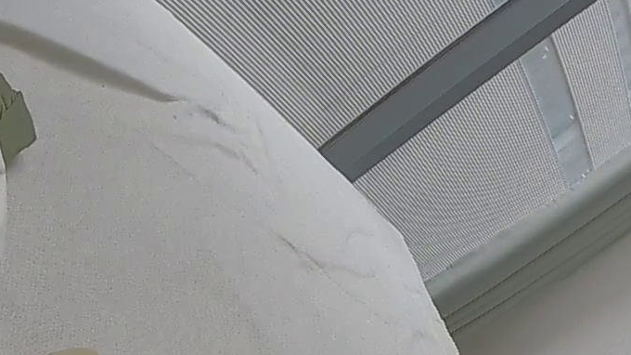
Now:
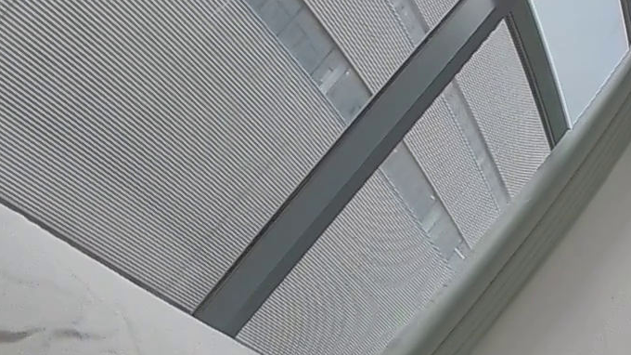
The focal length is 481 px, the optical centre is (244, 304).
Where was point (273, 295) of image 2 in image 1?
[388, 159]
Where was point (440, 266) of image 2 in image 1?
[565, 174]
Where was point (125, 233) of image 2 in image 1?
[260, 59]
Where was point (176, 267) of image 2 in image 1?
[303, 106]
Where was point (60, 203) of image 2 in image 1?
[202, 16]
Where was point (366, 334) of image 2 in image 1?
[474, 222]
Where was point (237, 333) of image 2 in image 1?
[353, 179]
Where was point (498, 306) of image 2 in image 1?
[612, 233]
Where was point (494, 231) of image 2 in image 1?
[628, 154]
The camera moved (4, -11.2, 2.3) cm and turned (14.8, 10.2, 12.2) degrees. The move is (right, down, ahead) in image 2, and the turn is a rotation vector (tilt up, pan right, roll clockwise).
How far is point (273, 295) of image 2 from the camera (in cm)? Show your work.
Same point in image 1: (388, 159)
Lens distortion: too large to triangulate
Depth by eye ≈ 158.4 cm
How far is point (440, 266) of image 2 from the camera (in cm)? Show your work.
Same point in image 1: (565, 174)
Lens distortion: too large to triangulate
Depth by eye ≈ 190.7 cm
